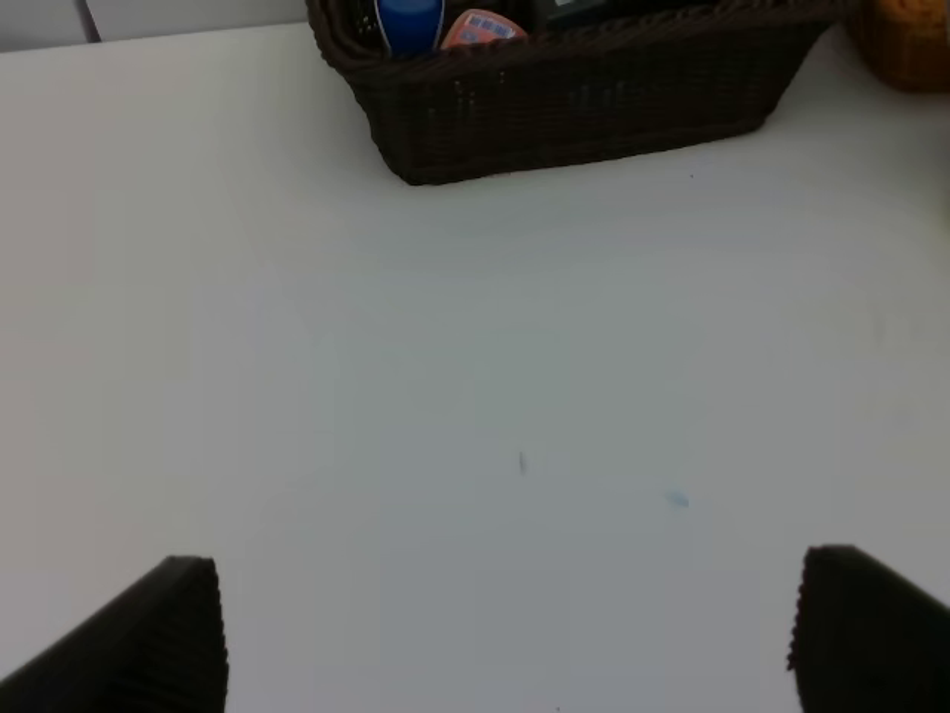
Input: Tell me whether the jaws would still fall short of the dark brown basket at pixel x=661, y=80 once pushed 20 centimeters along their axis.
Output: yes
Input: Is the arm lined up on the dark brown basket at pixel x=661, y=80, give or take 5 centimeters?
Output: no
